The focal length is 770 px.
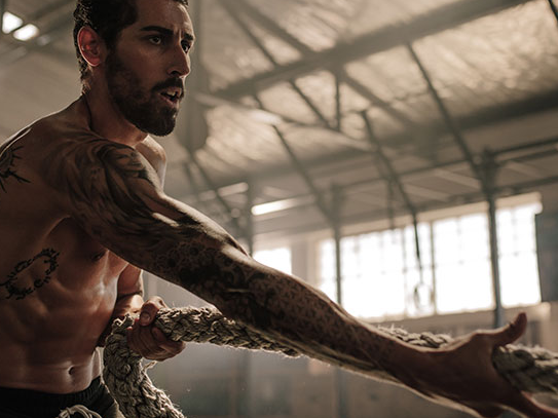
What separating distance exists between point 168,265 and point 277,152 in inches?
344

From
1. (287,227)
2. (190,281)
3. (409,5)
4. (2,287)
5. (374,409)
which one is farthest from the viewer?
(287,227)

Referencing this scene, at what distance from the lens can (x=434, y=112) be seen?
27.1ft

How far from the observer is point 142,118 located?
1.55 metres

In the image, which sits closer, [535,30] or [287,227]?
[535,30]

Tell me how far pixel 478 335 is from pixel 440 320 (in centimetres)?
729

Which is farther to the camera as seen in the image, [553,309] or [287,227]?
[287,227]

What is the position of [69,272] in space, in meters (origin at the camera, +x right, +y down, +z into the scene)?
(-0.43, 0.13, 1.60)

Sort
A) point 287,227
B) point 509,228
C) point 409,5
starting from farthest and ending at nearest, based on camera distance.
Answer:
point 287,227
point 509,228
point 409,5

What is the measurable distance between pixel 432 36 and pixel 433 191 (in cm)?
359

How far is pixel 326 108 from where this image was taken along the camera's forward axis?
8425 mm

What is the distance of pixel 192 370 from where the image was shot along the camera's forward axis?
30.8 ft

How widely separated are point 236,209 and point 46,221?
8.07 meters

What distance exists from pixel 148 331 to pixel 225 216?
7828 mm

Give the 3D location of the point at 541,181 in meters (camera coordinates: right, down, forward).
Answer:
(2.88, -0.30, 8.31)

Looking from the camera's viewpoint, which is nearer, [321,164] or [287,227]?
[321,164]

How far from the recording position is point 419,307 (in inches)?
300

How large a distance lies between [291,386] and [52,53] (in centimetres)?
435

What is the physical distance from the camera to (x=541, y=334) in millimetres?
7261

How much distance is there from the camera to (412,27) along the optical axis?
6.37 m

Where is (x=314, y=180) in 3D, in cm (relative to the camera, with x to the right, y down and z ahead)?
(50, -40, 1056)

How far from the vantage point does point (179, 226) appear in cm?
117

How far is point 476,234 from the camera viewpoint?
995 cm
